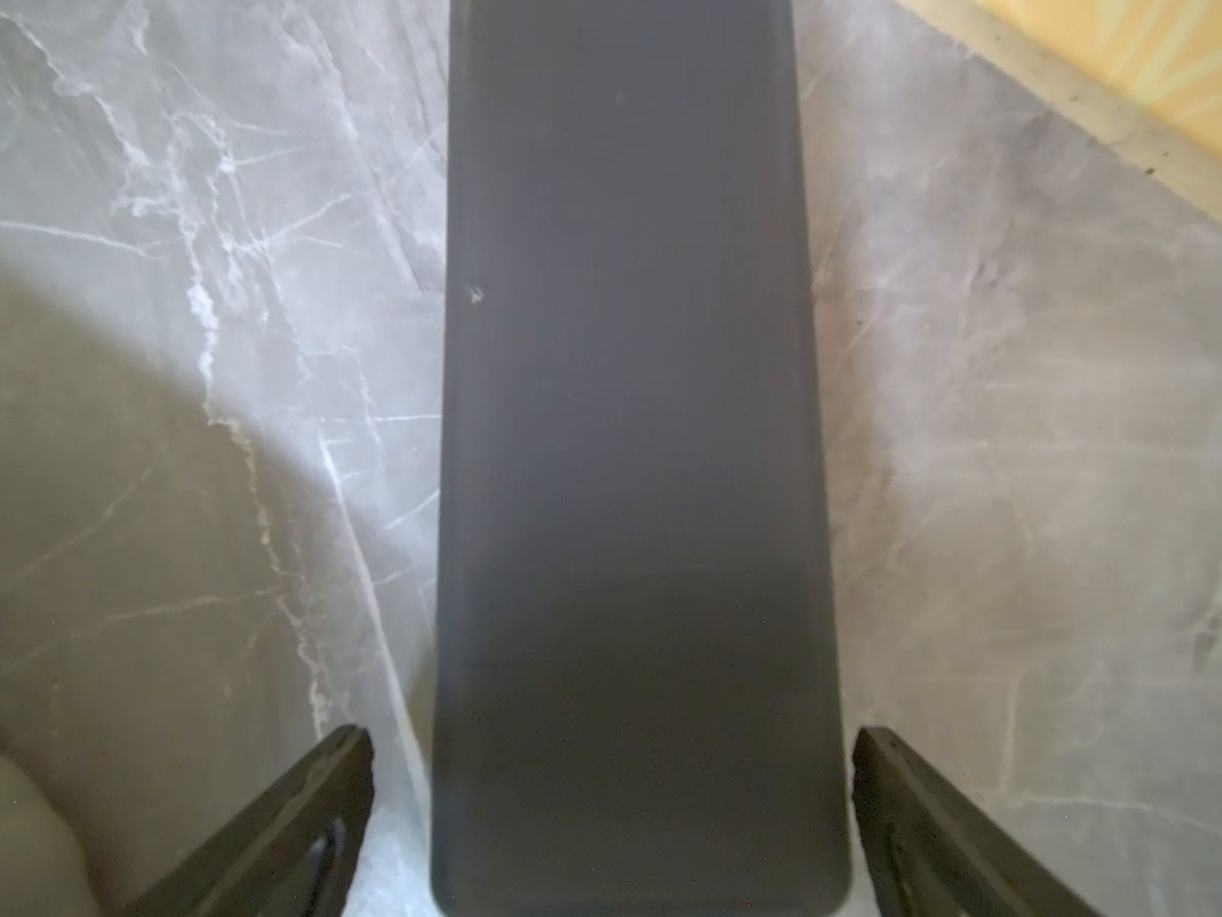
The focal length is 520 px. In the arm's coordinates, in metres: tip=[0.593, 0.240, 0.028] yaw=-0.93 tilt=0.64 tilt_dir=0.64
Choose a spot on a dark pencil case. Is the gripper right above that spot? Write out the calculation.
Dark pencil case: pixel (628, 382)
Spot straight below the gripper: (603, 754)
Offset right in the picture ~ 0.004 m
Offset up in the picture ~ 0.066 m
Picture right, in the arm's axes = (cos(yaw), sin(yaw)) = (cos(-0.93), sin(-0.93)) = (0.598, -0.802)
Picture up, in the arm's axes = (-sin(yaw), cos(yaw)) = (0.802, 0.598)
Move = offset right * picture right + offset up * picture up = 0.004 * (0.598, -0.802) + 0.066 * (0.802, 0.598) = (0.055, 0.036) m
Target = tip + move = (0.593, 0.240) + (0.055, 0.036) = (0.648, 0.276) m
Distance to move = sqrt(0.055**2 + 0.036**2) = 0.066 m
Lined up (within 0.02 m)? 0.066 >= 0.02, so no
